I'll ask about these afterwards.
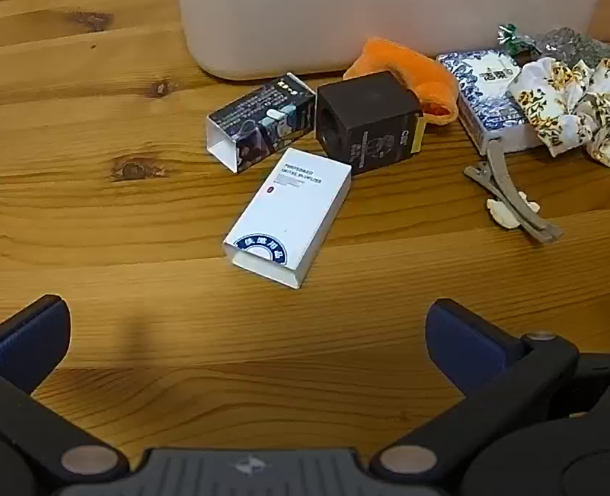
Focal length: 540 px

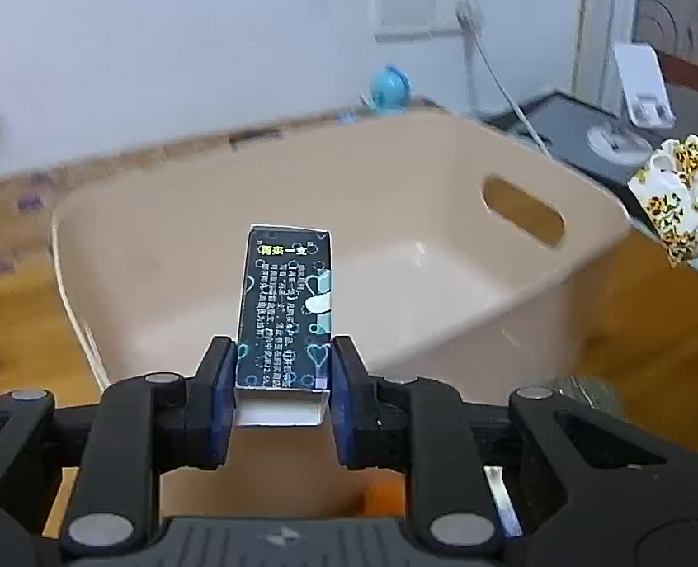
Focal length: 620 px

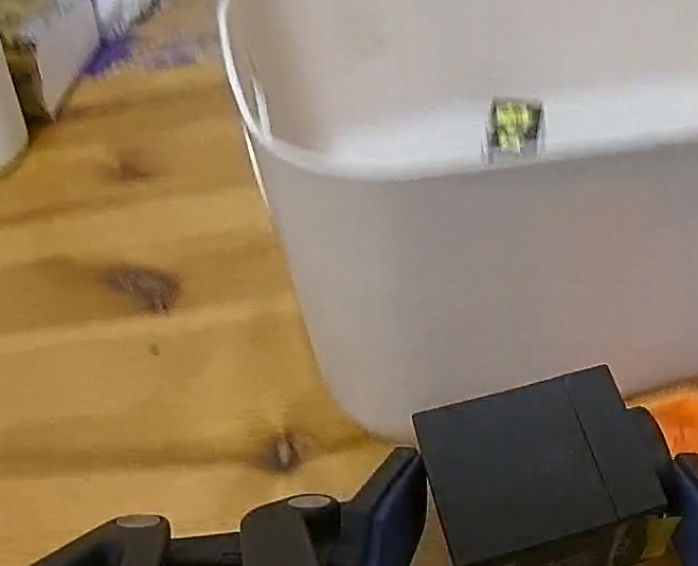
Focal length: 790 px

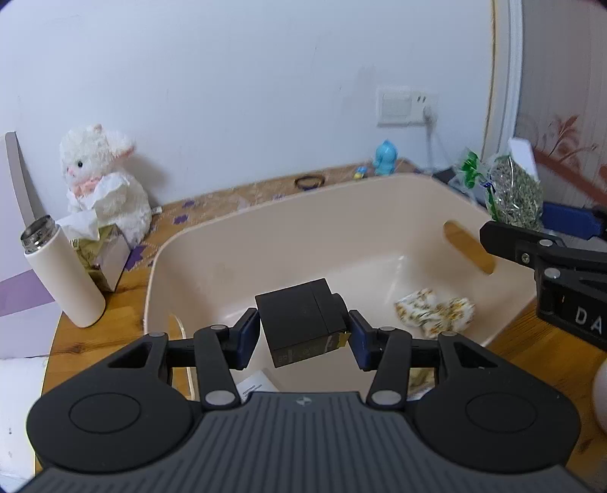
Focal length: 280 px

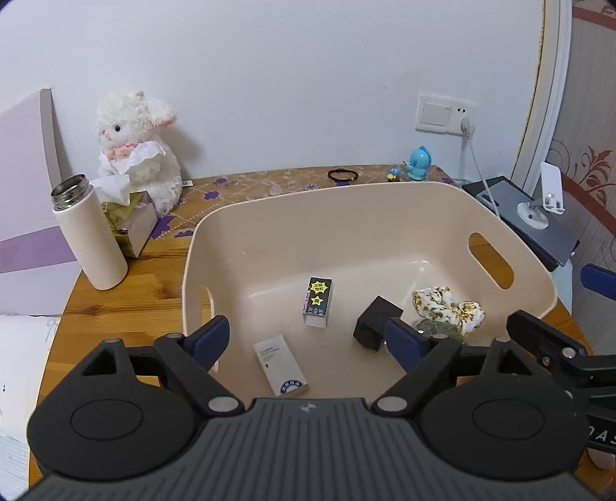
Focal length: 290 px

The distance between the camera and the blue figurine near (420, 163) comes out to 549 millimeters.
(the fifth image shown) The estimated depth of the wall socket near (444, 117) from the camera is 567 millimeters.
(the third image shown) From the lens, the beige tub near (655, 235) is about 190 millimeters away.
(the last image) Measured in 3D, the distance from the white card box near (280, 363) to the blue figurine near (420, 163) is 488 millimeters.
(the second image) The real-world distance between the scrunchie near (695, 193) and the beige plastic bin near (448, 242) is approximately 285 millimeters.
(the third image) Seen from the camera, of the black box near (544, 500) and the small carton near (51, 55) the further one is the small carton.
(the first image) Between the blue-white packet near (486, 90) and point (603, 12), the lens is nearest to the blue-white packet near (486, 90).
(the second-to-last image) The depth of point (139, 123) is 431 millimeters.
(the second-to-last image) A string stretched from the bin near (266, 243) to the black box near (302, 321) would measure 167 millimeters.
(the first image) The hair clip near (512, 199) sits 237 millimeters from the camera.
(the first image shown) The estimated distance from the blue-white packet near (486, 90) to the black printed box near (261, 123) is 121 millimeters.
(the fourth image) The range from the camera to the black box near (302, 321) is 131 millimeters.
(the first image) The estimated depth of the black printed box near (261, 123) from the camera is 242 millimeters.
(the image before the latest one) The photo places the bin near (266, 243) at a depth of 289 millimeters.
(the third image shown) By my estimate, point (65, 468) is 269 millimeters from the camera.
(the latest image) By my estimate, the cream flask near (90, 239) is 281 millimeters from the camera.
